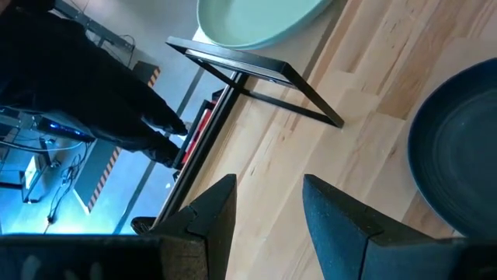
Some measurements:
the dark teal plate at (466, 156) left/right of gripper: right
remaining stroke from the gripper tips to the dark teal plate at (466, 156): 5.8 in
